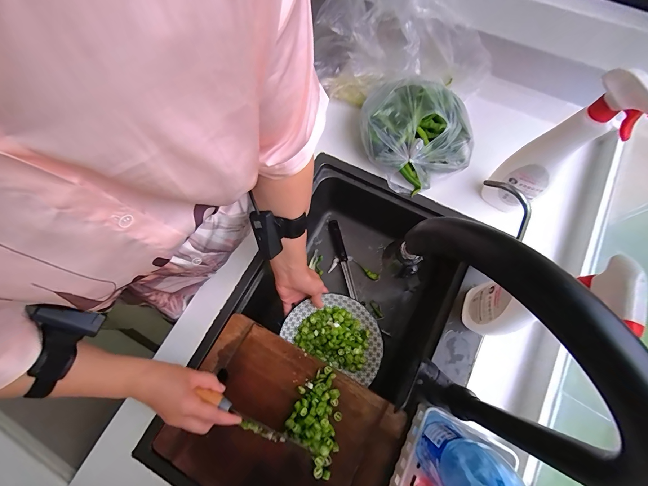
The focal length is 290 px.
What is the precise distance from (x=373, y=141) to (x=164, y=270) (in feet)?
1.429

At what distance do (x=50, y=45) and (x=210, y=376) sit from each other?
44.6 centimetres

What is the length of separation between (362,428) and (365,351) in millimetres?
138

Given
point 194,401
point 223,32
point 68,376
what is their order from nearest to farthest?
point 223,32
point 68,376
point 194,401

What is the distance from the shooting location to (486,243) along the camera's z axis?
0.176 meters

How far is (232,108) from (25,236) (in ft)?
0.558

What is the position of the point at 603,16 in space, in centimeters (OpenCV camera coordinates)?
(45.1, -36.4, 46.7)

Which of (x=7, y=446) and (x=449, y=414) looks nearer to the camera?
(x=449, y=414)

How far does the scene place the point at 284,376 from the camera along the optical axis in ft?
1.726

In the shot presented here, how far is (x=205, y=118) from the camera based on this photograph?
22.5cm

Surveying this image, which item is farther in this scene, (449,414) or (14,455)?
(14,455)

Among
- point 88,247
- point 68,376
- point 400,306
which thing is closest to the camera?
point 88,247

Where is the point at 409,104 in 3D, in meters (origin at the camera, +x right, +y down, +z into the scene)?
(0.163, -0.264, 0.549)

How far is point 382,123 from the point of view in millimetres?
558

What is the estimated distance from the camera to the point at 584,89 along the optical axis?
0.562 metres

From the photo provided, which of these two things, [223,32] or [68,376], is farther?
[68,376]

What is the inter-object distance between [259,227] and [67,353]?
0.921ft

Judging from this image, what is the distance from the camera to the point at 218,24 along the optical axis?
180mm

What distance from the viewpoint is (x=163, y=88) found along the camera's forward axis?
189 mm

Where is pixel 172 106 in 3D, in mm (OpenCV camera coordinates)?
(-105, -95, 201)

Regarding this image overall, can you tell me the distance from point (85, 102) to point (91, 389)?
37.8cm

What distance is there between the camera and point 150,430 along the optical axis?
0.508 meters

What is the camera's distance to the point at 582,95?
1.904 feet
